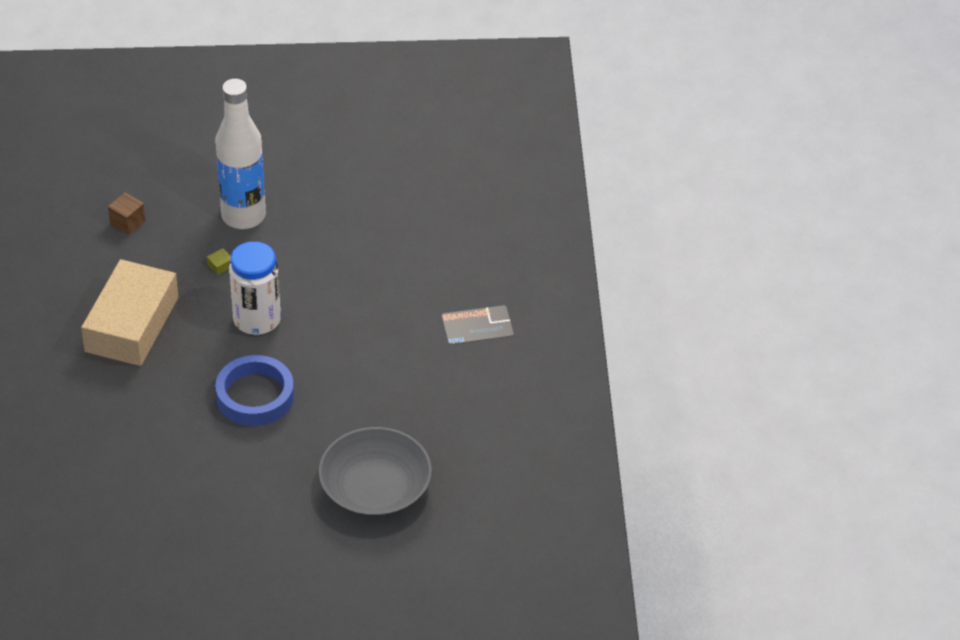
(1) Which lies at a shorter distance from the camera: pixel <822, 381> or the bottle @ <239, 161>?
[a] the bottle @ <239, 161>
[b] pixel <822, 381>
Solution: [a]
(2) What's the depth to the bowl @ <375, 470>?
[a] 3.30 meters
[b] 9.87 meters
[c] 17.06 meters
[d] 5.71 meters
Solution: [a]
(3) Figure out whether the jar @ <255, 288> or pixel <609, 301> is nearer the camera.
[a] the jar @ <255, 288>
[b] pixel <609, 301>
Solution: [a]
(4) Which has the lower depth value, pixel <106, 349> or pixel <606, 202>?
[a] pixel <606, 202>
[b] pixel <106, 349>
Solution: [b]
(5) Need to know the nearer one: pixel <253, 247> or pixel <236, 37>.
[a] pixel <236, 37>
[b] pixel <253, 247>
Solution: [b]
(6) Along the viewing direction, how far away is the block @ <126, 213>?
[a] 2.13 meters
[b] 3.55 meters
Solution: [b]
